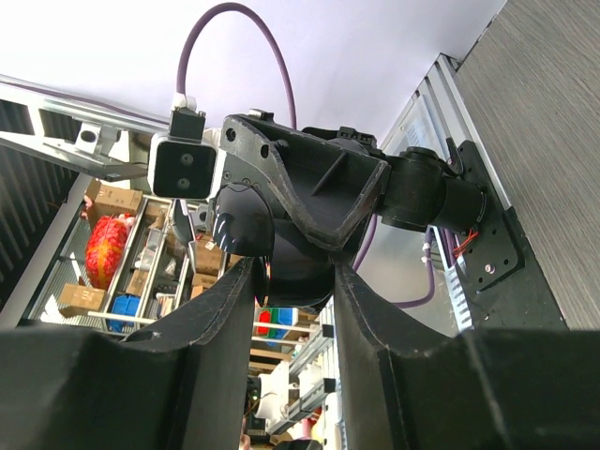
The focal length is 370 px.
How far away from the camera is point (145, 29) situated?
1.905 ft

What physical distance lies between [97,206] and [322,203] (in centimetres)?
441.7

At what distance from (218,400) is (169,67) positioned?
666 mm

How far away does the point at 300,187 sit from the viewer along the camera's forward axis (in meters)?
0.180

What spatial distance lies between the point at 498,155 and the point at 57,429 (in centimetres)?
49.0

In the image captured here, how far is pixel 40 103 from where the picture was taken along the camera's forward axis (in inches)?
26.49

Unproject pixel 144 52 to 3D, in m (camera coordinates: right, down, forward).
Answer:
(-0.262, -0.289, 0.609)

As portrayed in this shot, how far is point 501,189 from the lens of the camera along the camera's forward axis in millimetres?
420

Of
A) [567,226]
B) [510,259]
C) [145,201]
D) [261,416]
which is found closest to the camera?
[567,226]

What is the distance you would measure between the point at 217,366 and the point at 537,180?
40.2 centimetres

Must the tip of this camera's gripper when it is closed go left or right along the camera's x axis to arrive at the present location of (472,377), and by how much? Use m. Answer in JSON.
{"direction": "right", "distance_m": 0.020}

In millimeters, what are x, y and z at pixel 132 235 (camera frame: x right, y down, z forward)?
(-1770, 117, 3833)

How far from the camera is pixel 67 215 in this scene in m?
4.026

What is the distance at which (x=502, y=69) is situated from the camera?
1.508 feet

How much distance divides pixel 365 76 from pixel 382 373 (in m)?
0.661

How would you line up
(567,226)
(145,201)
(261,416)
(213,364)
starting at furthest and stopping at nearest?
(145,201) > (261,416) > (567,226) > (213,364)

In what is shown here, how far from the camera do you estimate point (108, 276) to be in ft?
11.840

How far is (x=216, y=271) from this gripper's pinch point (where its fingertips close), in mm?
3882

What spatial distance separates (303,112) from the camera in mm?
709

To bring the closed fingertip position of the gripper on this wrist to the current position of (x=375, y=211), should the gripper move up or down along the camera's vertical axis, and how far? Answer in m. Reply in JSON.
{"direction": "up", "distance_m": 0.032}

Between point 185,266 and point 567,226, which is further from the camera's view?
point 185,266

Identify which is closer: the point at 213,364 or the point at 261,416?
the point at 213,364

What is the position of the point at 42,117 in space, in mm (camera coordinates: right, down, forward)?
(-2294, -949, 3218)

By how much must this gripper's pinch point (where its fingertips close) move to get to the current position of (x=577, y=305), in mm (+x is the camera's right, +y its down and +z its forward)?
(238, 51, 160)

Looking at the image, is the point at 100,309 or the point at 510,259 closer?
the point at 510,259

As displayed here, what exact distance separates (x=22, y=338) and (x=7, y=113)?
4119mm

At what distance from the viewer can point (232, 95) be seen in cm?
67.7
